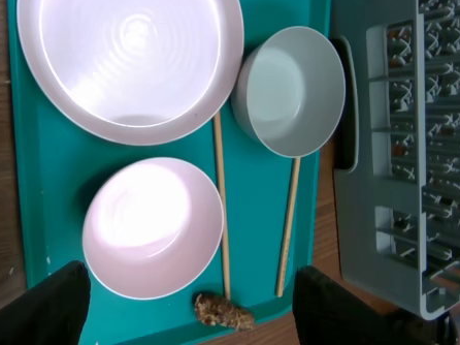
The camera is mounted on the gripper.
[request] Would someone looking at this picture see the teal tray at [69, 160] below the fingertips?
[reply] No
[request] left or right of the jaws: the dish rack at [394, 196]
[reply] Right
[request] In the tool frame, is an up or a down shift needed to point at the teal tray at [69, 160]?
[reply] Down
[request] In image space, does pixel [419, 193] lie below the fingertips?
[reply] No
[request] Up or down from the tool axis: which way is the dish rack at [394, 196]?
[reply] Down
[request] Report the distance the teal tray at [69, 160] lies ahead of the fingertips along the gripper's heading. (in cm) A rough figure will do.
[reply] 18 cm
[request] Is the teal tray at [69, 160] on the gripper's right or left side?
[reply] Left
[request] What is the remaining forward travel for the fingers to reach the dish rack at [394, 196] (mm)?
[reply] 227 mm
